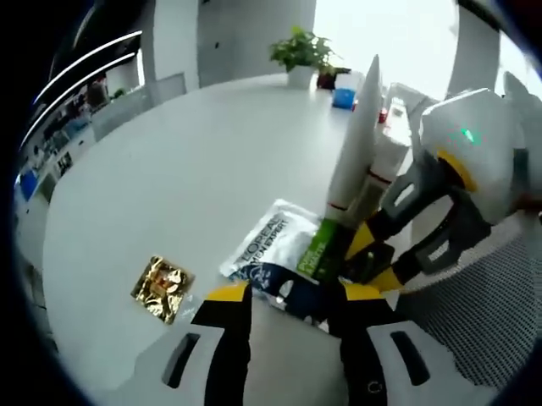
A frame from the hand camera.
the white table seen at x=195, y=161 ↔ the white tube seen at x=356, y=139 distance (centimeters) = 27.8
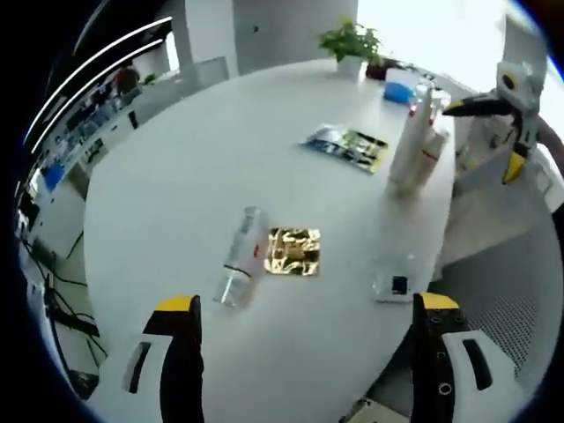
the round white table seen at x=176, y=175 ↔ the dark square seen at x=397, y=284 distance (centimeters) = 42.2
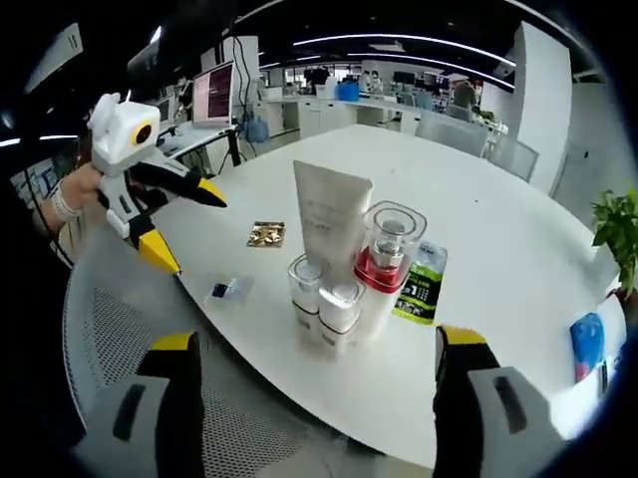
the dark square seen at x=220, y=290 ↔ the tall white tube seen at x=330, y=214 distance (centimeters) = 22.4
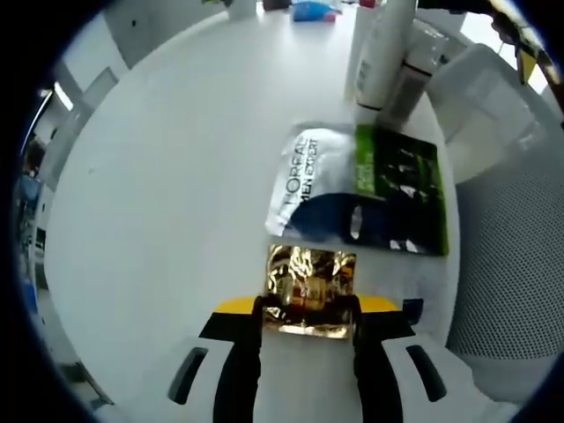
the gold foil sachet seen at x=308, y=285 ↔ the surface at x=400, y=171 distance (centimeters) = 12.5
